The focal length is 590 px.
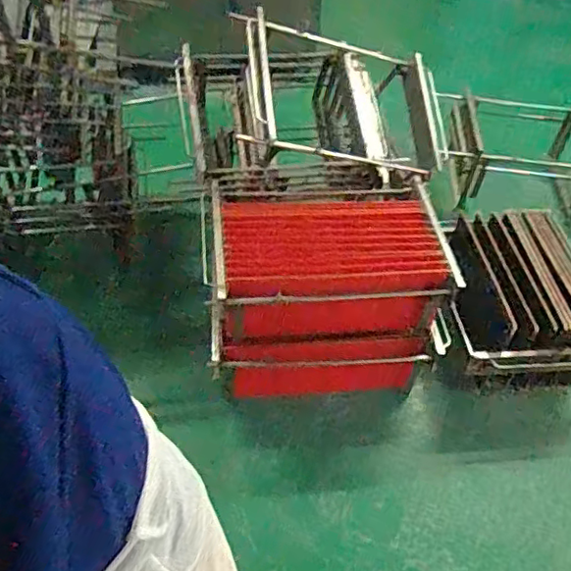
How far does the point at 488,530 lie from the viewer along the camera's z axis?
1491mm

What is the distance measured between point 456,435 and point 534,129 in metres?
1.44

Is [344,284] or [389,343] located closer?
[344,284]

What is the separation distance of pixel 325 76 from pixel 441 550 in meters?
1.43

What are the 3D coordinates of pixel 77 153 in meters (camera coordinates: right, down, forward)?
(-0.597, -0.379, 1.709)

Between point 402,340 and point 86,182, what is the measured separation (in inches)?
39.45

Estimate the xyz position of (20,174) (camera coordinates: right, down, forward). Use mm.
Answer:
(-732, -307, 1640)

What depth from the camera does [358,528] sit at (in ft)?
4.78

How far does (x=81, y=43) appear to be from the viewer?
5.550 ft

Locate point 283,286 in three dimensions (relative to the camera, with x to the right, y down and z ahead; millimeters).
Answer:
(-6, 3, 1407)

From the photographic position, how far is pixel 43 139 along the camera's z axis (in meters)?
1.64

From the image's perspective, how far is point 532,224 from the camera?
1755 mm

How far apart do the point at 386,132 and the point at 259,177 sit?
21.52 inches

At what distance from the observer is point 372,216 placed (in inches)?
61.38

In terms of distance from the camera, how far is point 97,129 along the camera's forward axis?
1.73m

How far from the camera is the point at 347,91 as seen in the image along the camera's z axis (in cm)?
194.7

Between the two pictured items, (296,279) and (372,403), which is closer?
(296,279)

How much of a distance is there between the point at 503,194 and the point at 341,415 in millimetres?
1116

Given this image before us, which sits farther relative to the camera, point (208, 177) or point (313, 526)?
point (208, 177)

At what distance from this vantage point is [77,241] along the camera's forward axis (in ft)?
5.46

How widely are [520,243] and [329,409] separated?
72.4 centimetres
